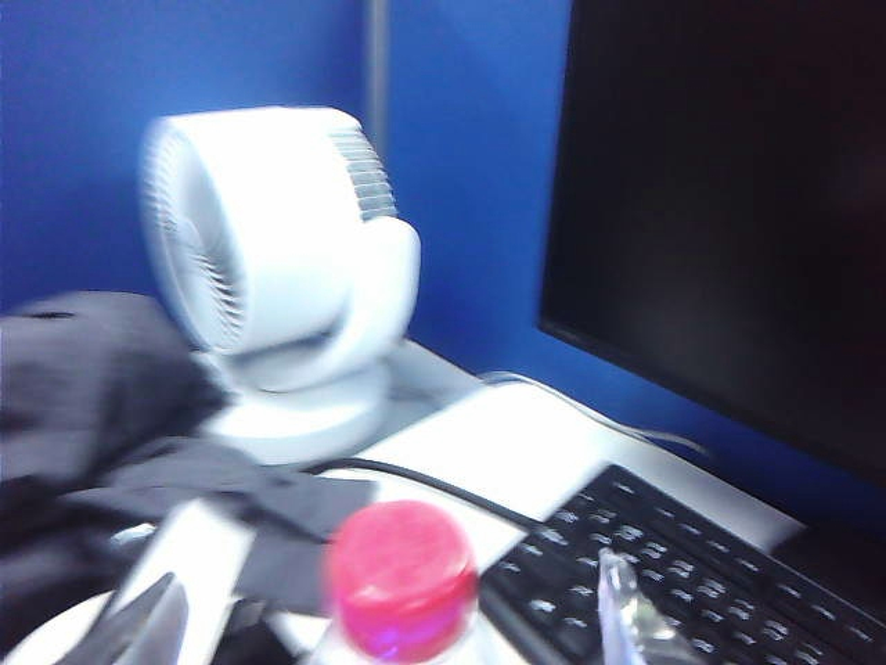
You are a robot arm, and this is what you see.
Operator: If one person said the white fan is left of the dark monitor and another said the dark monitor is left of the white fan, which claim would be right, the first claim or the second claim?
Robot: the first claim
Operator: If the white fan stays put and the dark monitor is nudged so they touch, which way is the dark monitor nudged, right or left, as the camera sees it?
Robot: left
